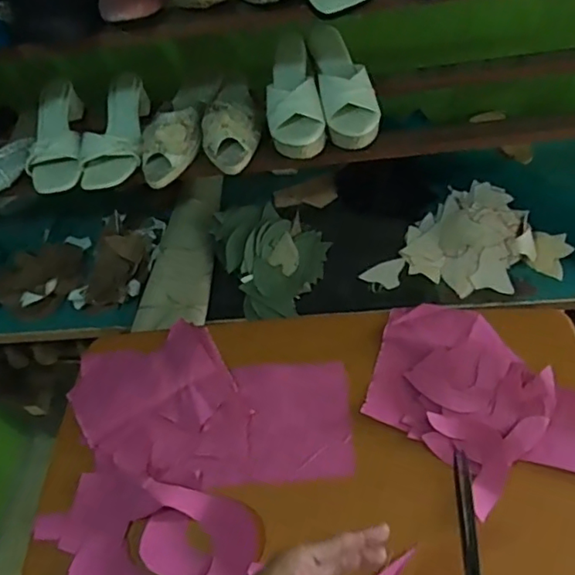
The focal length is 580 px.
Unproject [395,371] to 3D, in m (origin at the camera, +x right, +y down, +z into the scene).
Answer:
(0.151, 0.117, 0.806)

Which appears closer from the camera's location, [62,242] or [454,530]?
[454,530]

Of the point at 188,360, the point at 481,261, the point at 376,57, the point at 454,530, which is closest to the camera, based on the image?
the point at 454,530

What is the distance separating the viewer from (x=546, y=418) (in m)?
0.734

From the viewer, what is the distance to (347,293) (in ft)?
3.312

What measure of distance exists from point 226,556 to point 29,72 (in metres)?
0.929

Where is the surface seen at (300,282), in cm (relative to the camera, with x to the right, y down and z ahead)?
(2.3, -0.9, 102.5)

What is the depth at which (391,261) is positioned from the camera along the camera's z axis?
1026 mm

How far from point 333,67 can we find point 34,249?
2.331 ft

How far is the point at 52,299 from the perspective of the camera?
1.112 m

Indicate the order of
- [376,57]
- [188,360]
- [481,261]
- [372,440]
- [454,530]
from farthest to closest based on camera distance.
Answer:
1. [376,57]
2. [481,261]
3. [188,360]
4. [372,440]
5. [454,530]

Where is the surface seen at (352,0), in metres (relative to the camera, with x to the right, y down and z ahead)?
(0.075, -0.332, 0.668)

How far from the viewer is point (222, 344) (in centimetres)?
90.3

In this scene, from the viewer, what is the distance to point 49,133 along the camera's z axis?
3.063 ft

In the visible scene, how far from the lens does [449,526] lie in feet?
2.256

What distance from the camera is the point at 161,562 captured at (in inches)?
27.58

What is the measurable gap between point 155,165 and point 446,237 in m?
0.507

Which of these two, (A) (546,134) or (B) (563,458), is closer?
(B) (563,458)

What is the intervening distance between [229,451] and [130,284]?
17.15 inches

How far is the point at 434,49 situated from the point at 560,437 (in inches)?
29.63

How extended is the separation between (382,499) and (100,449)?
38.9cm

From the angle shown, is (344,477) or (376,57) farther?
(376,57)

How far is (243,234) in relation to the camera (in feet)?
3.343
